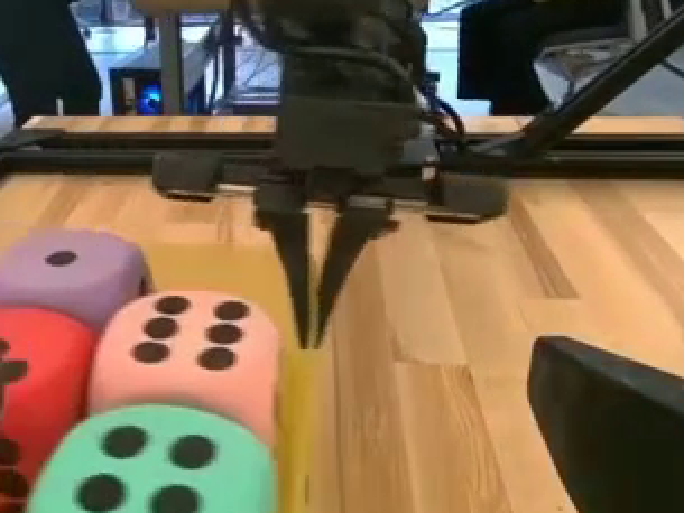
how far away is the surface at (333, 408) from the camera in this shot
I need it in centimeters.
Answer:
Depth: 41.0 cm.
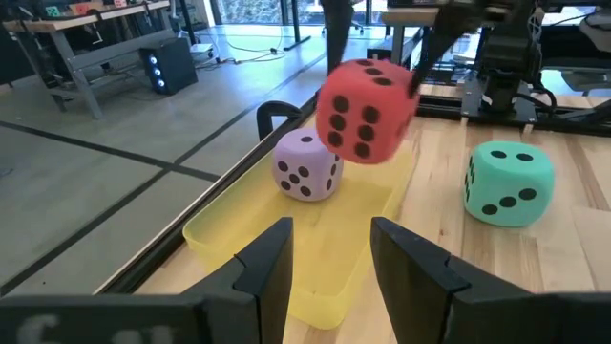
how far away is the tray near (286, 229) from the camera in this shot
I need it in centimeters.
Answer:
Depth: 9.3 cm.
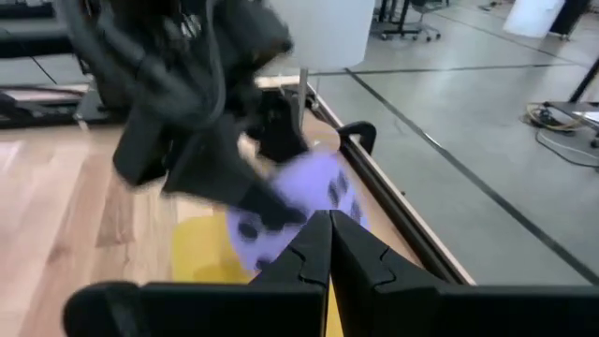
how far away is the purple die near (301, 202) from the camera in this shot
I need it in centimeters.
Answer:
Depth: 19.4 cm.
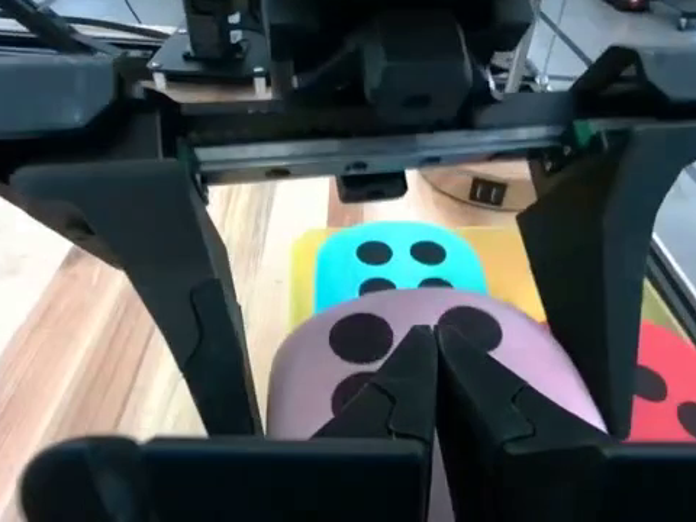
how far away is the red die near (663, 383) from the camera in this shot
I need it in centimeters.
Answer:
Depth: 17.0 cm.
